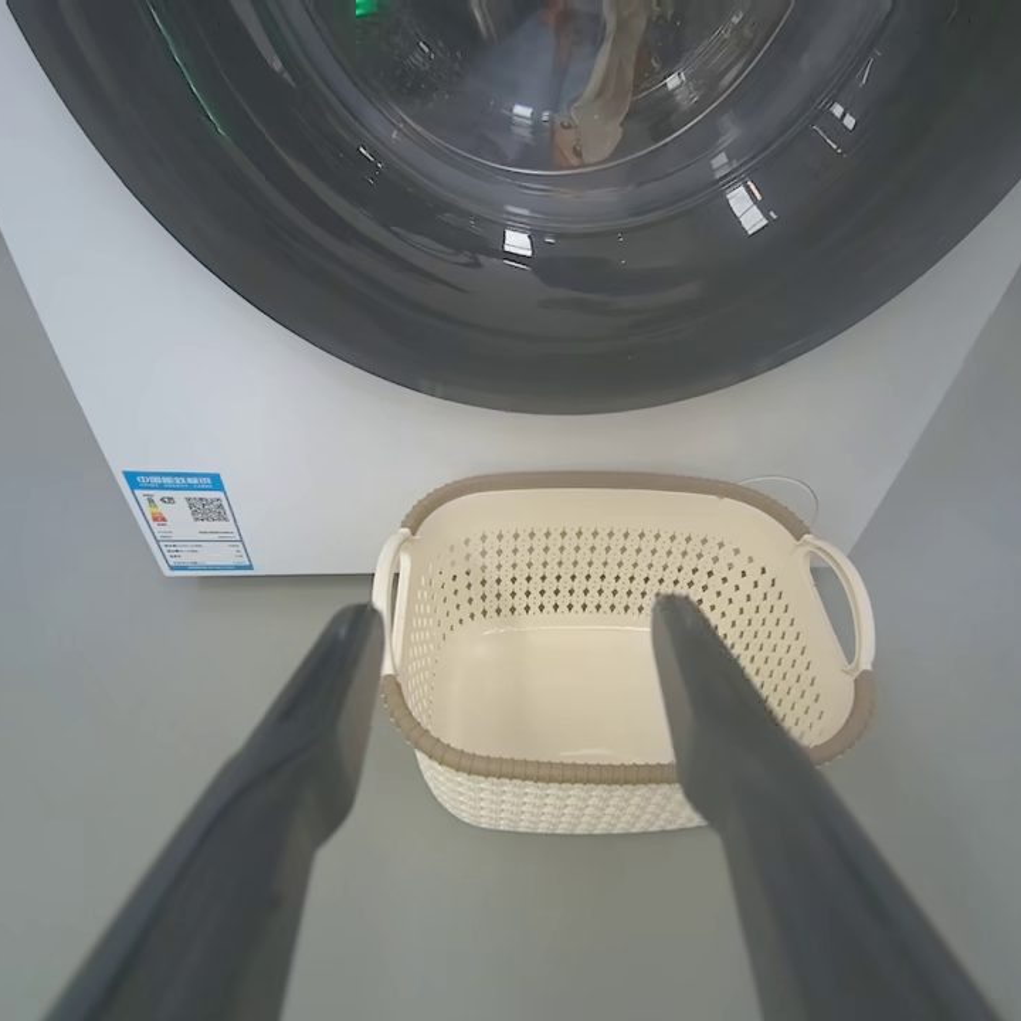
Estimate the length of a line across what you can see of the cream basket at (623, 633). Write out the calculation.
Real size ≈ 23.0 cm
Edges: (619, 474), (630, 831)
Size in the image = sqrt((630 - 619)^2 + (831 - 474)^2) = 357 px
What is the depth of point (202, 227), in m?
0.33
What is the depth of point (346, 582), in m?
0.57
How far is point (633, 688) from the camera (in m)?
0.53
